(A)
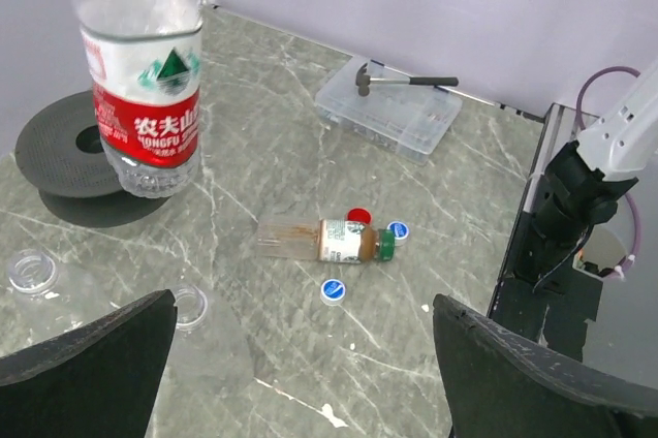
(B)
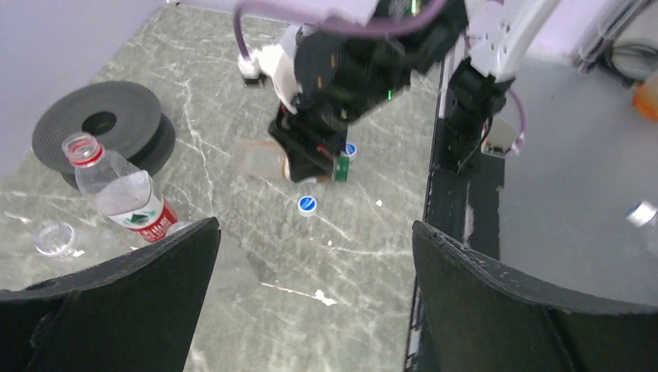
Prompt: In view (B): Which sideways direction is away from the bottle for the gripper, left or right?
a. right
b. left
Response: a.

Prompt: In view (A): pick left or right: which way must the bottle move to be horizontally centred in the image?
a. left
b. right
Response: b.

